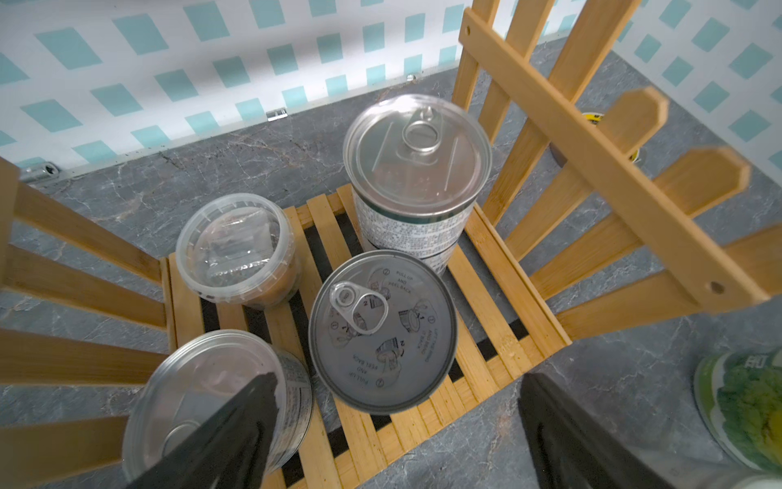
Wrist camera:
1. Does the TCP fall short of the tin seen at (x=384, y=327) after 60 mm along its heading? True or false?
False
